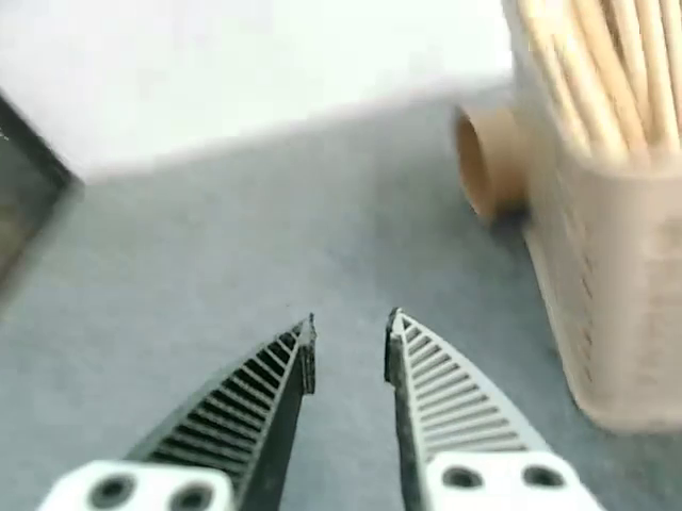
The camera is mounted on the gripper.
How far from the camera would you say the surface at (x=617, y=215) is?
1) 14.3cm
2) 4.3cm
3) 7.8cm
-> 1
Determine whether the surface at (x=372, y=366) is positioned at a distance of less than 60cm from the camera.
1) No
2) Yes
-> 2
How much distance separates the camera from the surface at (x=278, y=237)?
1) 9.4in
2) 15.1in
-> 2
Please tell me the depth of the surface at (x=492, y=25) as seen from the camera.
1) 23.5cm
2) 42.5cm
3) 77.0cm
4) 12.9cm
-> 2
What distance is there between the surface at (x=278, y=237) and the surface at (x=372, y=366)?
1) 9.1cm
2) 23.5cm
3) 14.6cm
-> 3
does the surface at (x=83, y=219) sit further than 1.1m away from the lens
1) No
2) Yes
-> 1
